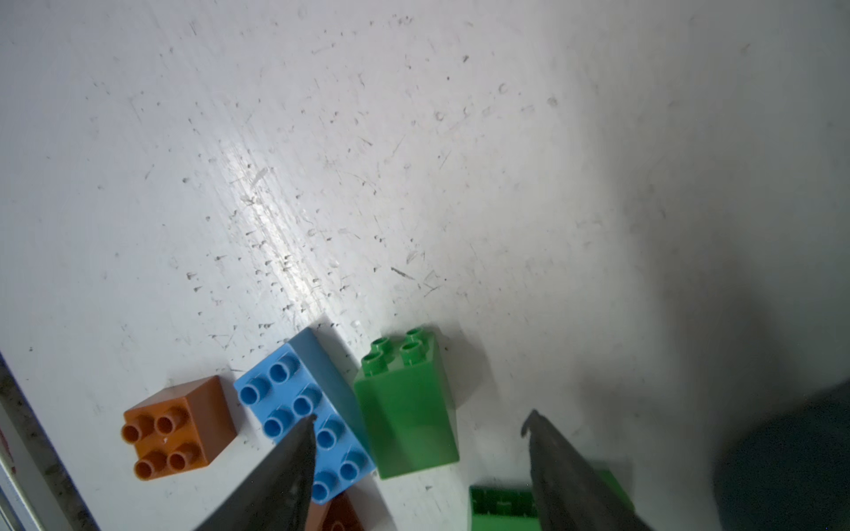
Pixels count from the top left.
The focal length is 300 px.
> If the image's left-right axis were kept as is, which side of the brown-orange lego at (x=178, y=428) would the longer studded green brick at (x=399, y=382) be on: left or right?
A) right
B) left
A
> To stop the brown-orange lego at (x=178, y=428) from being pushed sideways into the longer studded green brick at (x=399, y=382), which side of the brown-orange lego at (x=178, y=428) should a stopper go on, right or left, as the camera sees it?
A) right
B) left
A
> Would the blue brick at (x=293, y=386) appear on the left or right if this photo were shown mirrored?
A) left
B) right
B
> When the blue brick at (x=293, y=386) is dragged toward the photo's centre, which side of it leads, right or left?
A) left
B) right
B
